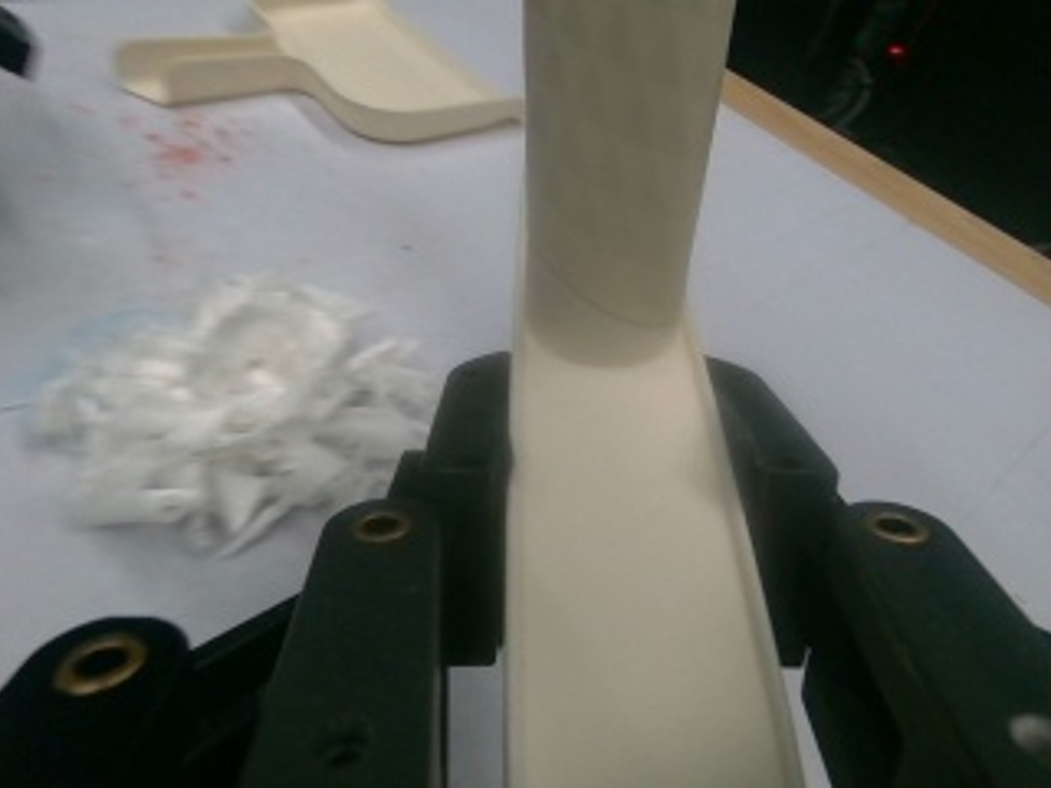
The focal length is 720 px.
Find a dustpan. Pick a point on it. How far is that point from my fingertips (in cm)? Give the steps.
Where the fingertips would meet: at (597, 435), depth ≈ 11.2 cm
Dustpan: at (339, 50), depth ≈ 42.4 cm
Forward = object depth - fingertip depth = 42.4 - 11.2 = 31.2 cm
Right of the fingertips ≈ -12.8 cm
Down from the fingertips ≈ -21.1 cm
Total distance = √(forward² + right² + down²) = √(31.2² + (-12.8)² + (-21.1)²) = 39.8 cm
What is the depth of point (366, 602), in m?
0.061
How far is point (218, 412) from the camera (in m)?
0.234
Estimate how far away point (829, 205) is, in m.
0.406
